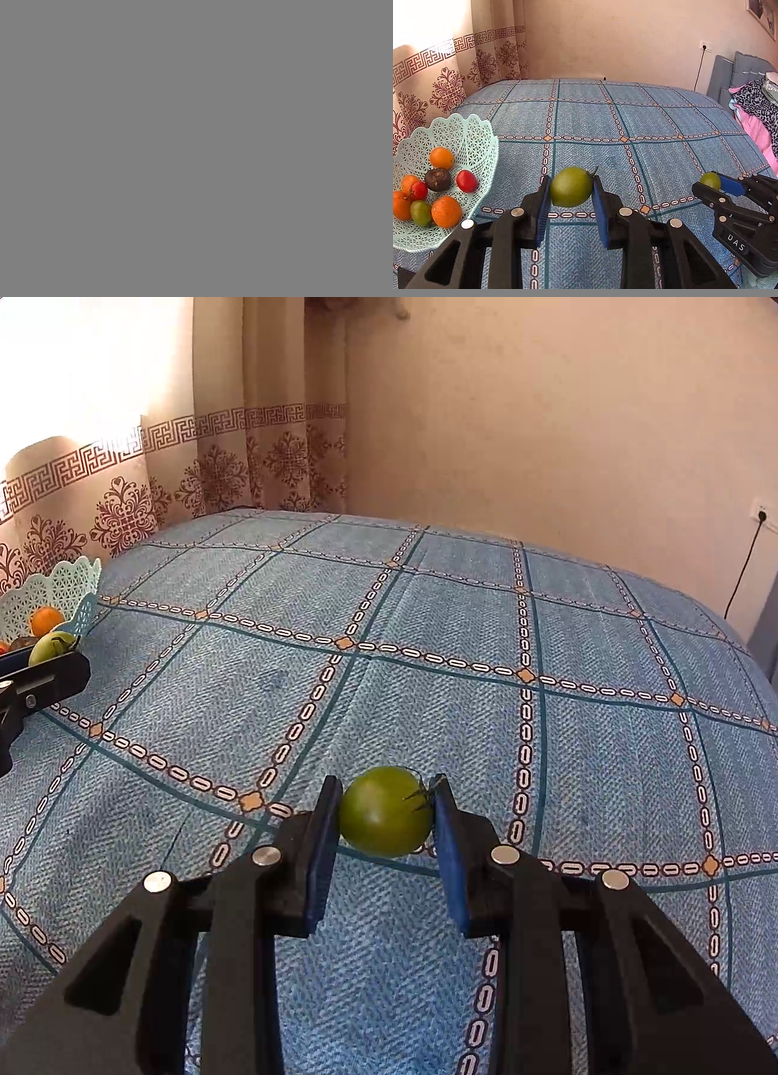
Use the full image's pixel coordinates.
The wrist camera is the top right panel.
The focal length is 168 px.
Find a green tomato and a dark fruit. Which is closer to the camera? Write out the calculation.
Green tomato: pixel (571, 190), depth ≈ 10.6 cm
Dark fruit: pixel (437, 180), depth ≈ 16.2 cm
Comparison: 10.6 < 16.2
Answer: green tomato
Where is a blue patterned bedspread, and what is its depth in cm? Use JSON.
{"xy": [626, 129], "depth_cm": 29.5}
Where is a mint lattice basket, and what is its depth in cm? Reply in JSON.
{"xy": [471, 134], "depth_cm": 22.5}
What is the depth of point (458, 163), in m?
0.218
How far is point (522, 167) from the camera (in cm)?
22.4
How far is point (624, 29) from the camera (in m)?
0.981
